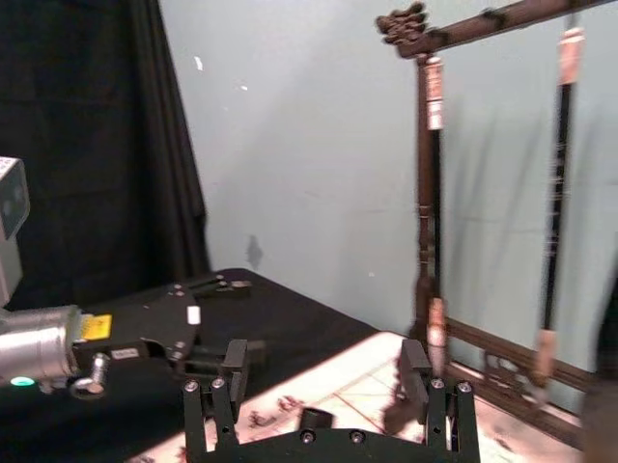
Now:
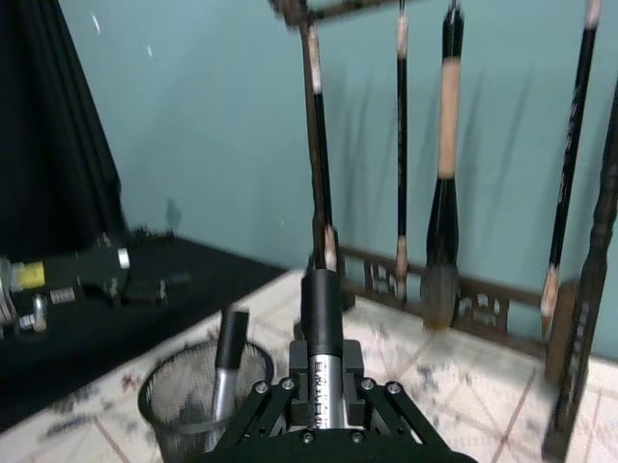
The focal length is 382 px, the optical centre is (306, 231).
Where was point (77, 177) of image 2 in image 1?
[169, 207]
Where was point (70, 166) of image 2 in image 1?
[163, 197]
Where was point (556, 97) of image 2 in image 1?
out of view
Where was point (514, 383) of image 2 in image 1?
out of view
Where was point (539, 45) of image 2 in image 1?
out of view
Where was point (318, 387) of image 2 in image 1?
out of view
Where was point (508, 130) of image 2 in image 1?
out of view
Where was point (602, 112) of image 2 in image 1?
out of view
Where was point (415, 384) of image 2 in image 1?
out of view
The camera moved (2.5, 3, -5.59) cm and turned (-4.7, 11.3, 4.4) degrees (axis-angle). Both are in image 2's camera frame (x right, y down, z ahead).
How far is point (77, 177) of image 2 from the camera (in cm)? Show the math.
Match in image 1: (169, 207)
Lens distortion: small
Without the rotation = (169, 207) rotated by (4.7, -11.3, -4.4) degrees = (72, 186)
Parallax in y = 186 - 177 = 9 px, too small to triangulate
Depth by eye ≈ 87.9 cm
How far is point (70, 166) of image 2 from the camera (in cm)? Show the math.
Match in image 1: (163, 197)
Lens distortion: small
Without the rotation = (163, 197) rotated by (4.7, -11.3, -4.4) degrees = (63, 175)
Parallax in y = 175 - 166 = 9 px, too small to triangulate
Depth by eye ≈ 87.3 cm
